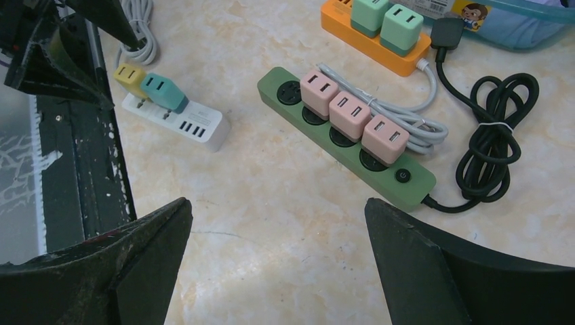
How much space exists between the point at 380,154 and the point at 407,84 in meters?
0.139

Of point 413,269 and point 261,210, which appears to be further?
point 261,210

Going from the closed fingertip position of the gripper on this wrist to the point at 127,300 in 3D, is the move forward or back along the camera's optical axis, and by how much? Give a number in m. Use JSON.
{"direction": "back", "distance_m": 0.061}

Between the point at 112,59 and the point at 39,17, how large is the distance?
26.8 centimetres

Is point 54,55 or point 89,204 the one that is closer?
point 54,55

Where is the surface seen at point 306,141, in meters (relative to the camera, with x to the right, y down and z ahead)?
(0.024, -0.029, 0.379)

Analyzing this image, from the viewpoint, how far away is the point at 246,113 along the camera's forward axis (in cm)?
41.0

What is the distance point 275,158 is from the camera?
377mm

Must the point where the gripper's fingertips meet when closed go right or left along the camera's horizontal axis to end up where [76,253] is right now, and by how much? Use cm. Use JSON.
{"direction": "left", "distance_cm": 5.4}

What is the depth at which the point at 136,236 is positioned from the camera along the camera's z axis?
94mm

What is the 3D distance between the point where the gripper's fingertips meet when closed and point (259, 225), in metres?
0.209

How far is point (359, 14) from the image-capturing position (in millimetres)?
367

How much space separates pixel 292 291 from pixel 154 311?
232 mm

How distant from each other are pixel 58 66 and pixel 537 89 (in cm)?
47.8

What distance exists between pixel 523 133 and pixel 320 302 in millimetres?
304

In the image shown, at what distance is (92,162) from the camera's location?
0.421 meters

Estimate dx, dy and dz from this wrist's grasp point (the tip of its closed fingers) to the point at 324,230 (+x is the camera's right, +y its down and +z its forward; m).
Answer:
(0.046, 0.055, 0.186)

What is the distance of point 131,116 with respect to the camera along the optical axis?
443mm

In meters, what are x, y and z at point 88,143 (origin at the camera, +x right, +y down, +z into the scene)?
(-0.298, -0.032, 0.434)

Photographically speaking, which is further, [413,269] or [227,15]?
[227,15]

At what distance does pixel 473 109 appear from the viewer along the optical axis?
1.102ft

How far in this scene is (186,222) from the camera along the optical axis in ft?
0.473

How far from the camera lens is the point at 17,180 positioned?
0.424 metres

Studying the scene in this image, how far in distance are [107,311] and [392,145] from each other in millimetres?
255

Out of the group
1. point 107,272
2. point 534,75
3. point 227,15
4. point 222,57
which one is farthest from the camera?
point 227,15

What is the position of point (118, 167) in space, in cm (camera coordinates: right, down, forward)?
(-23.9, 0.4, 41.1)

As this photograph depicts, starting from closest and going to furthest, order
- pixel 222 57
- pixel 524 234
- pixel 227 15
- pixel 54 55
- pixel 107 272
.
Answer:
pixel 107 272 < pixel 54 55 < pixel 524 234 < pixel 222 57 < pixel 227 15
